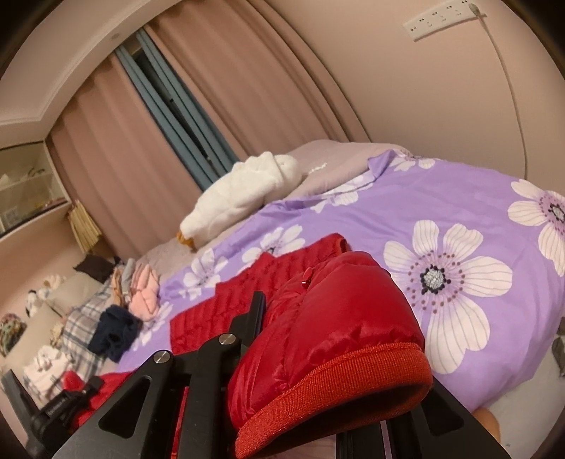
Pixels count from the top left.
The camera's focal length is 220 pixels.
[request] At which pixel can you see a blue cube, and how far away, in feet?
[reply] I don't see any blue cube in this image.
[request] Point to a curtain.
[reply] column 117, row 170
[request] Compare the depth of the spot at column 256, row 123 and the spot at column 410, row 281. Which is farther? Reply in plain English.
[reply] The spot at column 256, row 123 is the more distant one.
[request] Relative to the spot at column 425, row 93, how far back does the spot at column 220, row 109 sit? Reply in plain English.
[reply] Something like 1.9 ft.
